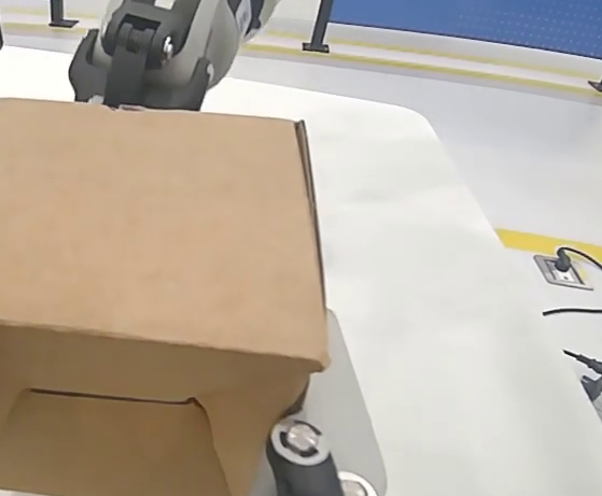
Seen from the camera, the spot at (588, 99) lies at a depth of ten feet.
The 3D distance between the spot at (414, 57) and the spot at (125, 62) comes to ten feet.
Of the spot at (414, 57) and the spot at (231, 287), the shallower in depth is the spot at (231, 287).
